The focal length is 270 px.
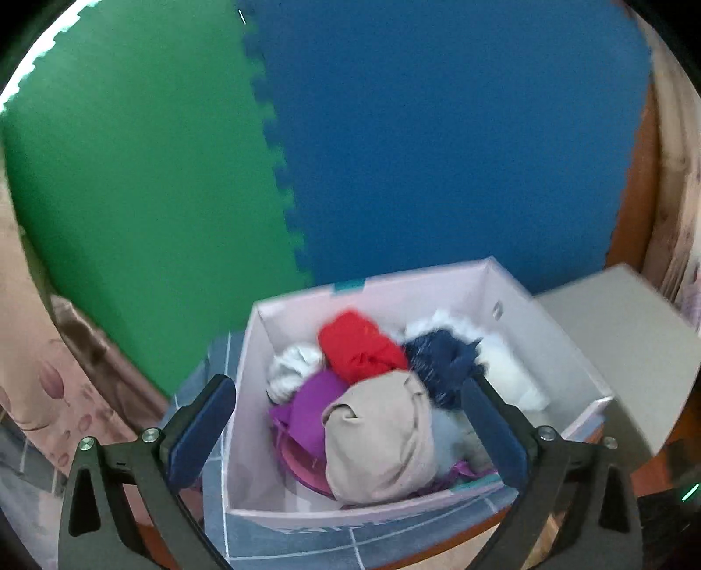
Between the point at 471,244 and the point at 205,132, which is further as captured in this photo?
the point at 471,244

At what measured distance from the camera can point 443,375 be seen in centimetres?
20.4

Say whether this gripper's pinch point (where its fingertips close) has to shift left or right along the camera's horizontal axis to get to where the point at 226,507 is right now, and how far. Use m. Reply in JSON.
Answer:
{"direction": "left", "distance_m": 0.073}

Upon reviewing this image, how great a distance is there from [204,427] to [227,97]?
0.391m

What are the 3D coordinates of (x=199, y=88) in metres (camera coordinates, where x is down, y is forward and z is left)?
(-0.289, 0.244, 0.206)

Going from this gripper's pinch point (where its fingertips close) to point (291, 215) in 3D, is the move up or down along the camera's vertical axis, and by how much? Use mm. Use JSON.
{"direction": "up", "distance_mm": 165}

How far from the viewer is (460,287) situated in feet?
1.022

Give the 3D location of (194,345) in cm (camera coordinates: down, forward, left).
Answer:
(10.1, 49.9, 32.7)

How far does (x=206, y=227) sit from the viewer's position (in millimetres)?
387

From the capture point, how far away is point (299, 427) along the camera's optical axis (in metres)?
0.194

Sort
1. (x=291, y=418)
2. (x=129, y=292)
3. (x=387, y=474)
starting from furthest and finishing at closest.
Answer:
(x=129, y=292) > (x=291, y=418) > (x=387, y=474)

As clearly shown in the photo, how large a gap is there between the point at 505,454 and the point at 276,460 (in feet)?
0.673

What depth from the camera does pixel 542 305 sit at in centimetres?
42.1

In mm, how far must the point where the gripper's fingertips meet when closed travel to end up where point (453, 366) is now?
110

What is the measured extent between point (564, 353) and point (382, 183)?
341 millimetres

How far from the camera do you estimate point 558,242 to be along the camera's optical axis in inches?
19.69

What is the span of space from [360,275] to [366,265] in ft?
0.070

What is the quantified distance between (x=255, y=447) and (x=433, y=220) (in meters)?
0.424

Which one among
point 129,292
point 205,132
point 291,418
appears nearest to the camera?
point 291,418

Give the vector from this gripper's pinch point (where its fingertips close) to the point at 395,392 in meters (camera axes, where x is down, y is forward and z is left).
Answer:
(0.018, 0.013, -0.026)

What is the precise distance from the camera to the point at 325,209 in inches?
16.13

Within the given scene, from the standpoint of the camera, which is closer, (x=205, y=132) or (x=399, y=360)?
(x=399, y=360)

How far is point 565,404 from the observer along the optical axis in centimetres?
18.2

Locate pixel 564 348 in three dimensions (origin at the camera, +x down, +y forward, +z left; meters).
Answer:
(0.045, 0.182, -0.193)

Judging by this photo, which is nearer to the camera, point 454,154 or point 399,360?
point 399,360

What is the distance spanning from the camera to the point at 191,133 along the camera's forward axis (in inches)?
11.37

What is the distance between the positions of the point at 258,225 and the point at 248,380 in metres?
0.277
